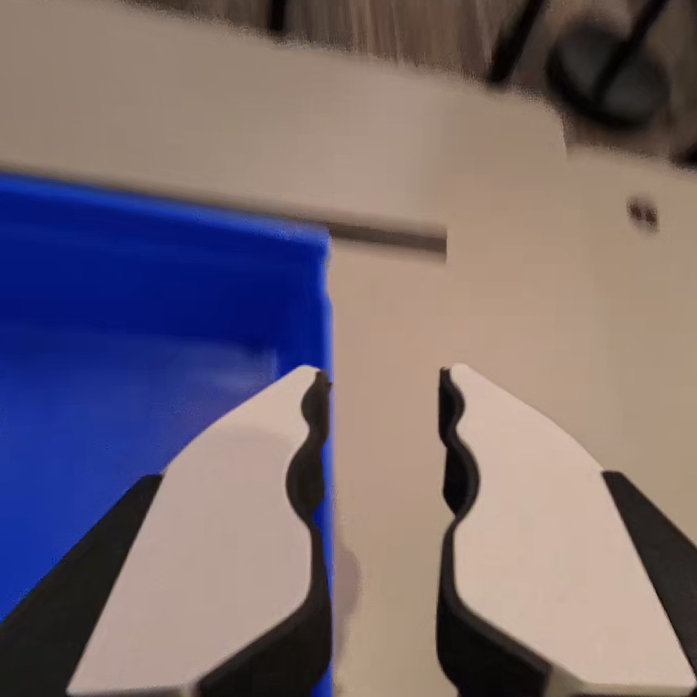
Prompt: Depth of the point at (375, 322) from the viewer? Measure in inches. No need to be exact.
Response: ~15 inches

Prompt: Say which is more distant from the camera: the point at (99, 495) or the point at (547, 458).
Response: the point at (99, 495)

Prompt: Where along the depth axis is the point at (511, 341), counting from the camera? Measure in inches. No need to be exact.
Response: ~16 inches

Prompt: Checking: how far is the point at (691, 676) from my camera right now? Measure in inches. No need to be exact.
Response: ~2 inches

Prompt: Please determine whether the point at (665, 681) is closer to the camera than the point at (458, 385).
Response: yep

